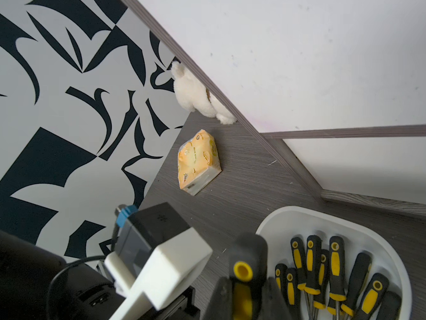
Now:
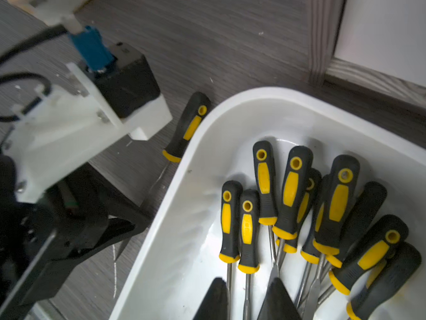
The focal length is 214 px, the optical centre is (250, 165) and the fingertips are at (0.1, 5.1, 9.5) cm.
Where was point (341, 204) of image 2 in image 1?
[336, 264]
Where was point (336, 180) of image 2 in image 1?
[331, 249]
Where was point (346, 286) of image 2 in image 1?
out of view
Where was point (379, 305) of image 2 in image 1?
out of view
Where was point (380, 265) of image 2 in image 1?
[376, 309]
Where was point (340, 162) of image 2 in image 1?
[331, 240]
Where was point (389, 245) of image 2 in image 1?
[377, 292]
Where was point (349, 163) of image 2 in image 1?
[336, 239]
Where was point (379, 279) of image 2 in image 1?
out of view
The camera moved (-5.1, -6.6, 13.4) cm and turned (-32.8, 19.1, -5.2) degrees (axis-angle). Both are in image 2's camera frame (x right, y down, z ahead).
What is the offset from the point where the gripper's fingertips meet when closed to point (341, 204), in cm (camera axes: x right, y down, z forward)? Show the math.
Match in image 1: (336, 264)
Lens distortion: small
Without the rotation = (336, 264) rotated by (32.8, -19.1, 5.2) degrees = (252, 135)
Shift in x = 252 - 341 = -89 px
Pixels from centre = 252 - 250 = 2 px
Depth = (focal length * move right - pixels from centre * move ahead) / shift = (214 * (-5.1) - 2 * 13.4) / (-89) = (-1091.4 - 26.8) / (-89) = -1118.2 / (-89) = 12.6 cm
Right of the camera = (x - centre x) * depth / focal length = (341 - 250) * 12.6 / 214 = 5.4 cm
Down from the camera = (y - centre y) * depth / focal length = (204 - 165) * 12.6 / 214 = 2.3 cm
From the fingertips = (right, down, depth) - fingertips = (5.4, 2.3, 12.6) - (0.1, 5.1, 9.5) = (5.3, -2.8, 3.1) cm
If I closed now, would that point be between the fingertips? no
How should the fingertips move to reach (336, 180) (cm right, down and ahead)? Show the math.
Match in image 1: (331, 249)
Lens distortion: small
Without the rotation = (331, 249) rotated by (32.8, -19.1, 5.2) degrees = (251, 123)
Shift in x = 251 - 336 = -85 px
Pixels from centre = 251 - 250 = 1 px
Depth = (focal length * move right - pixels from centre * move ahead) / shift = (214 * (-5.1) - 1 * 13.4) / (-85) = (-1091.4 - 13.4) / (-85) = -1104.8 / (-85) = 13.0 cm
Right of the camera = (x - centre x) * depth / focal length = (336 - 250) * 13.0 / 214 = 5.2 cm
Down from the camera = (y - centre y) * depth / focal length = (180 - 165) * 13.0 / 214 = 0.9 cm
From the fingertips = (right, down, depth) - fingertips = (5.2, 0.9, 13.0) - (0.1, 5.1, 9.5) = (5.1, -4.2, 3.5) cm
If I closed now, would that point be between the fingertips? no
